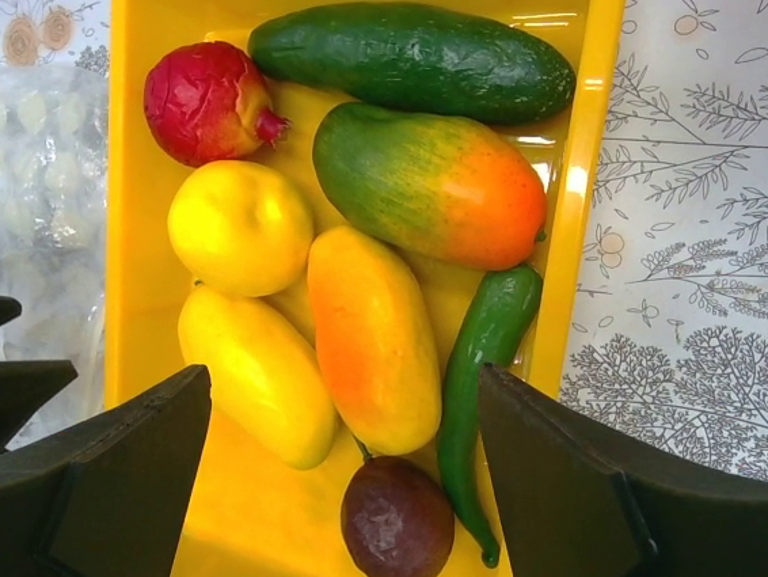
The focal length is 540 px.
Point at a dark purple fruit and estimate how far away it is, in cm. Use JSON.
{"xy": [396, 512], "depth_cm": 25.8}
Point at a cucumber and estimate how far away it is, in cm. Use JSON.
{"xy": [399, 56], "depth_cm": 23.6}
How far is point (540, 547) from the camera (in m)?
0.101
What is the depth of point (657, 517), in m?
0.063
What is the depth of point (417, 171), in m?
0.224
